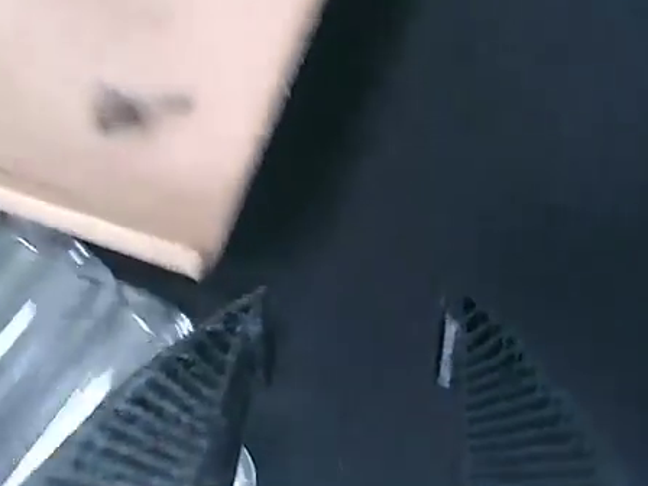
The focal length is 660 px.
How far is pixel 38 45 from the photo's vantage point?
22.4 cm

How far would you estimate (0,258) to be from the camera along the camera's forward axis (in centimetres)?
22.1

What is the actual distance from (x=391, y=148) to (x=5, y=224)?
134mm

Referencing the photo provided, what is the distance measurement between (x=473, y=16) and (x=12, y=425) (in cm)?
21.1

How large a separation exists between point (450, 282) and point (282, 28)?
0.107 metres

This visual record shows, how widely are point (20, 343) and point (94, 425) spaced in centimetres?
13.8

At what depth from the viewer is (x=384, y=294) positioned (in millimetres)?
234

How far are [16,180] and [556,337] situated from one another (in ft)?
0.627

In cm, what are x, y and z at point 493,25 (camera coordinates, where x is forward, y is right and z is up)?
(23.2, 6.1, 7.8)

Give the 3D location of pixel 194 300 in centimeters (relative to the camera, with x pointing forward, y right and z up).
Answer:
(23.1, -4.5, -2.0)

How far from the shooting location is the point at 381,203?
23.3cm

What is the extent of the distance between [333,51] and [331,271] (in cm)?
7.8

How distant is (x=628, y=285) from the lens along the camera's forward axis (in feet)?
0.780

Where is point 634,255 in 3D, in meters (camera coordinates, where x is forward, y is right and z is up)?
(0.237, 0.112, -0.004)

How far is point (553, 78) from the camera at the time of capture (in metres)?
0.234

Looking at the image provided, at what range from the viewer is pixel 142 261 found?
22.9cm

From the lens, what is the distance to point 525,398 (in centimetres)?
10.1

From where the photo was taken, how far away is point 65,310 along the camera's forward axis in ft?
0.729
